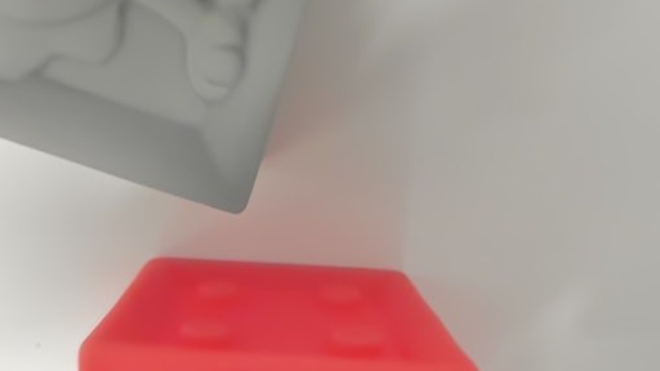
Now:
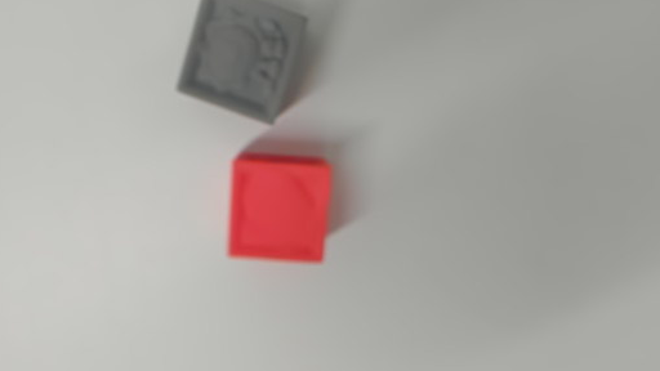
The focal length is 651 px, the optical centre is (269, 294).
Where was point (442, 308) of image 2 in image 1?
out of view
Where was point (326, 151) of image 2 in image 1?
[411, 255]
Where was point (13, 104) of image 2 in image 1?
out of view
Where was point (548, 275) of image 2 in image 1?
out of view
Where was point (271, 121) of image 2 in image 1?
[232, 200]
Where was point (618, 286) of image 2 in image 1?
out of view
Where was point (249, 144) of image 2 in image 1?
[181, 237]
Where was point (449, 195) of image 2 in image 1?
out of view
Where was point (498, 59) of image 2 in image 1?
out of view
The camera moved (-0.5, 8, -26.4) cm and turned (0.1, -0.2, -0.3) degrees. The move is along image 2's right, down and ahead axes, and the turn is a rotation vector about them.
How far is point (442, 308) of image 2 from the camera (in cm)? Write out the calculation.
In image 1: out of view, so can't triangulate
Depth ~ 42.8 cm
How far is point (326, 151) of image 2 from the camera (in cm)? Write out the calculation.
In image 1: (411, 255)
Lens distortion: small
Without the rotation = (411, 255) rotated by (-0.1, 0.2, 0.3) degrees = (414, 257)
Parallax in y = 257 - 151 = 106 px
Pixels from centre = 257 - 294 = -37 px
Depth = (focal length * move down - pixels from centre * move ahead) / parallax = (651 * 8 - (-37) * (-26.4)) / 106 = (5208 - 976.8) / 106 = 4231.2 / 106 = 39.9 cm
